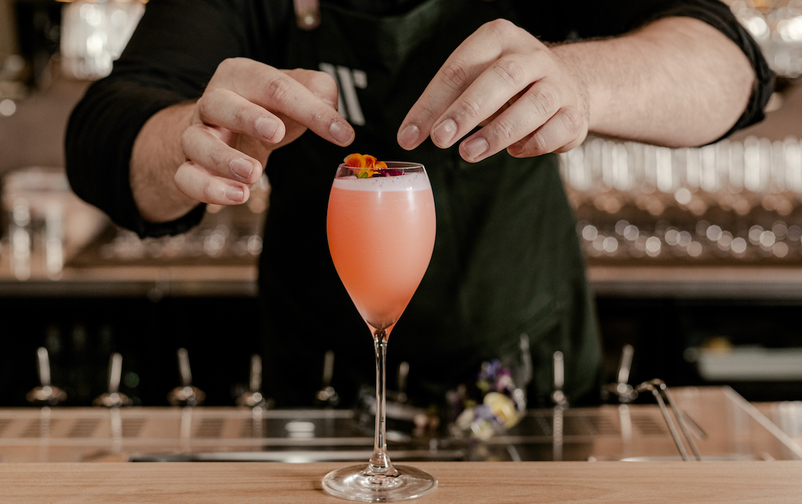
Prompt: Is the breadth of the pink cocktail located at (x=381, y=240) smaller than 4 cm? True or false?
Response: false

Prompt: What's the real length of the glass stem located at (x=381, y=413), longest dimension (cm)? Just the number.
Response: 9.6

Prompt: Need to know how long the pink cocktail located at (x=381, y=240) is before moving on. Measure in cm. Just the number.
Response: 10.3

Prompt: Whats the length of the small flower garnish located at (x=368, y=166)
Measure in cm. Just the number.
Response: 3.9

